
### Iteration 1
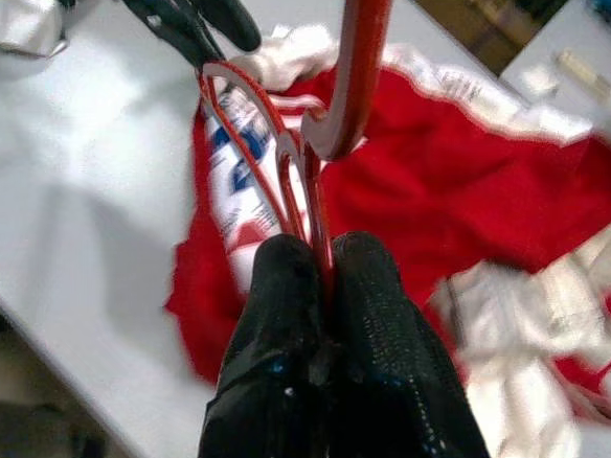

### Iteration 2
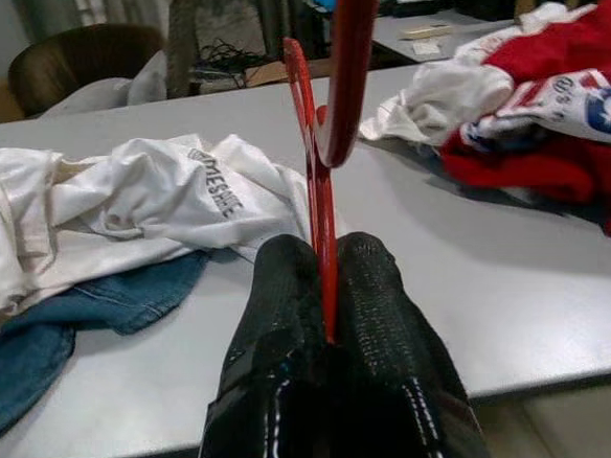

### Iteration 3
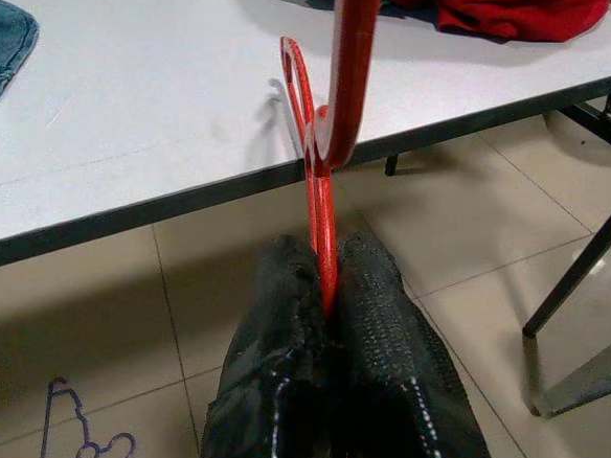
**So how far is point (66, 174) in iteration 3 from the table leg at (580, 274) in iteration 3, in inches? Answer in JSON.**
{"estimate_in": 33.0}

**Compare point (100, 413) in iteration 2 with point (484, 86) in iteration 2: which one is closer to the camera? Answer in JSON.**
{"estimate": "point (100, 413) in iteration 2"}

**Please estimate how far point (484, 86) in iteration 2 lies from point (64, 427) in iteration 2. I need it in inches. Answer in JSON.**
{"estimate_in": 15.3}

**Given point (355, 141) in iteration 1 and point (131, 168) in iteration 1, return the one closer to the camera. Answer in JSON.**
{"estimate": "point (355, 141) in iteration 1"}

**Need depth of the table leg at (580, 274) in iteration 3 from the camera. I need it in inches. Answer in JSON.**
{"estimate_in": 30.2}

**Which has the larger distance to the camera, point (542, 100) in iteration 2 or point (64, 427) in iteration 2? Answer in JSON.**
{"estimate": "point (542, 100) in iteration 2"}

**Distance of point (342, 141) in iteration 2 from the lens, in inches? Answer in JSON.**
{"estimate_in": 2.5}

